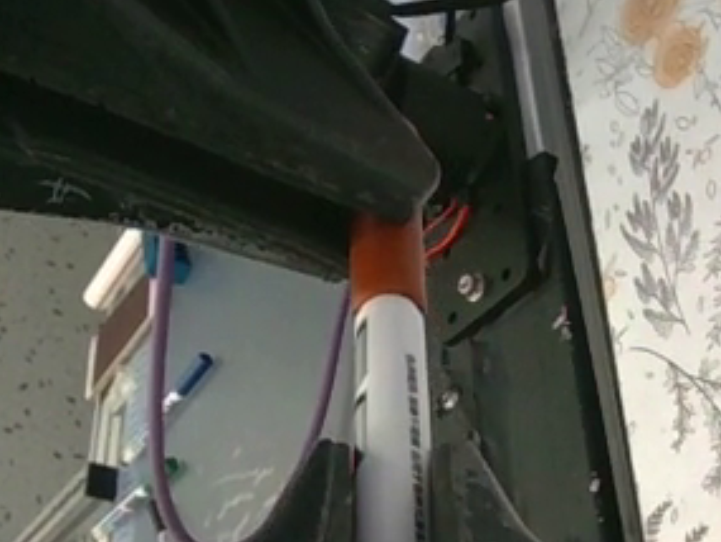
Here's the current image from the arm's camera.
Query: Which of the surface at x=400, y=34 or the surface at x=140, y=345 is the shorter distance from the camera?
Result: Closer: the surface at x=400, y=34
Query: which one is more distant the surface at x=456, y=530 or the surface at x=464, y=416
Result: The surface at x=464, y=416, I'd say.
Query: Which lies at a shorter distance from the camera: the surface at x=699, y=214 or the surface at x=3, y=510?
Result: the surface at x=699, y=214
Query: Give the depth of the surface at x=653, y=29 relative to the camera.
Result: It's about 48.4 centimeters away.
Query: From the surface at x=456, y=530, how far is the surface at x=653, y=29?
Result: I get 42.1 centimeters.
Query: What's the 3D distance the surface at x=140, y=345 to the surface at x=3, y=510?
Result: Roughly 149.7 centimeters in a straight line.
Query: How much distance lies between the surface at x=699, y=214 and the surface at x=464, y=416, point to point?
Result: Around 14.6 centimeters.
